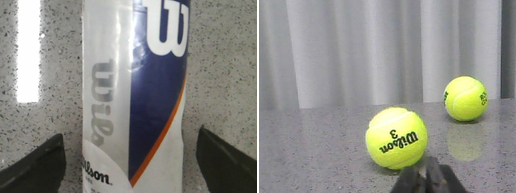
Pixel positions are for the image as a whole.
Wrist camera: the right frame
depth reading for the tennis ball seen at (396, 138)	14.6 inches
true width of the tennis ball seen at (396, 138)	2.6 inches
